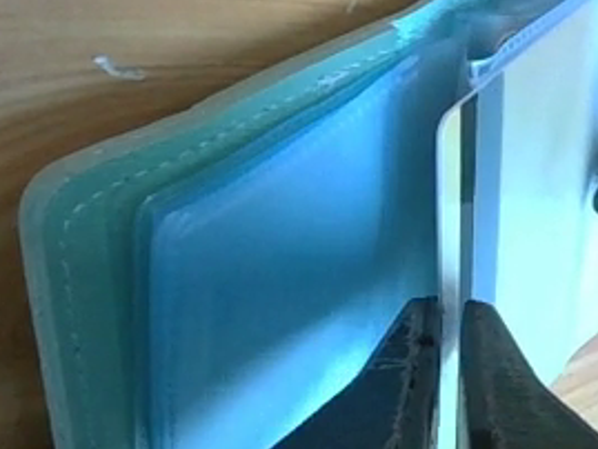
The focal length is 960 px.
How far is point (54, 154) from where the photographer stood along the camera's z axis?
107 mm

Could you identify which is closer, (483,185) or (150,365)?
(150,365)

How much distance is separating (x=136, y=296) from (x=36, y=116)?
0.02 metres

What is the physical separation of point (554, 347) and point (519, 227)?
0.05m

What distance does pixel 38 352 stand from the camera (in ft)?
0.35

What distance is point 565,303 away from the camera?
0.20 metres

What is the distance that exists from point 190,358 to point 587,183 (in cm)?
9.8

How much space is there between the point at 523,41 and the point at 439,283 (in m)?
0.04

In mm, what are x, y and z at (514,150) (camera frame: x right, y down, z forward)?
(35, -12, 154)

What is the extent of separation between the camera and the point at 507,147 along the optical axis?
0.502 ft

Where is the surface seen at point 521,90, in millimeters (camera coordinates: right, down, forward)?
(35, -21, 149)

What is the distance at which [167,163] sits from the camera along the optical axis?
0.353ft

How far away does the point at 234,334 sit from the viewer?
0.12m

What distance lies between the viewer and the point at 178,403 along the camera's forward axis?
119 mm

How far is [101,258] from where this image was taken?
0.342ft

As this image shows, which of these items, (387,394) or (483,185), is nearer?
(387,394)

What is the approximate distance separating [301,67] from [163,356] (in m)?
0.04

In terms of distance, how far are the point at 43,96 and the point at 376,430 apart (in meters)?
0.05

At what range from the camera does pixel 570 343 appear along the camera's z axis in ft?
0.69

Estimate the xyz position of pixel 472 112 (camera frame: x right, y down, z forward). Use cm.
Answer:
(2.6, -1.7, 14.1)
